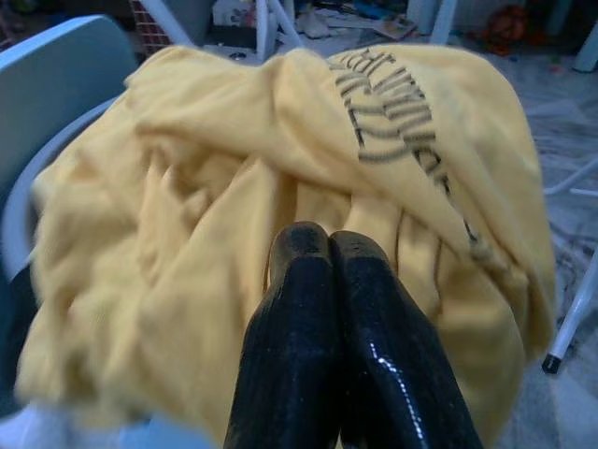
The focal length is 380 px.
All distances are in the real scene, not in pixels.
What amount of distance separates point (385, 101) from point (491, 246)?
0.091 metres

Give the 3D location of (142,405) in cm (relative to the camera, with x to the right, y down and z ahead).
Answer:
(-7.4, 8.2, 17.3)

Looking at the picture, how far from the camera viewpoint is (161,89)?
22.8cm

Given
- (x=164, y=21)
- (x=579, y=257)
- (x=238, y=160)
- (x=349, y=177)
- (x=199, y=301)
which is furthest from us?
(x=579, y=257)

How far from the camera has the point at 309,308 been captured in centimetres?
6.1

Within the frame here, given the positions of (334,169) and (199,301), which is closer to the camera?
(199,301)

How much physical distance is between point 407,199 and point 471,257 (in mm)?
40

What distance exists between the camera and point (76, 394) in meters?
0.177

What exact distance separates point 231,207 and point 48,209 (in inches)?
3.89

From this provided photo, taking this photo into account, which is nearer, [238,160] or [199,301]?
[199,301]

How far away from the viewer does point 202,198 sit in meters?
0.201

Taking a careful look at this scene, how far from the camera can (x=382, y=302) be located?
0.206 ft

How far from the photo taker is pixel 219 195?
206mm

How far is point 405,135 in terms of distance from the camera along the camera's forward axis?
0.602 feet

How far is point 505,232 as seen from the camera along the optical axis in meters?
0.183

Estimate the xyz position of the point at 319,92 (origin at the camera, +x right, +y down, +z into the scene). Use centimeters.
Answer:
(0.9, -7.3, 20.5)

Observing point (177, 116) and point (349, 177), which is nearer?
point (349, 177)

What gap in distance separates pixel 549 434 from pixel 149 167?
2.900 feet

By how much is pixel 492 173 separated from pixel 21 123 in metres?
0.349

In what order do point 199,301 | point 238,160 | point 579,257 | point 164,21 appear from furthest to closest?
1. point 579,257
2. point 164,21
3. point 238,160
4. point 199,301

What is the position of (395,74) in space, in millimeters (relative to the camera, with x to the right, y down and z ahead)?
(56, -92, 226)

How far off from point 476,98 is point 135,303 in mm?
211

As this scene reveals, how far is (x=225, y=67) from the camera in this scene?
9.24 inches
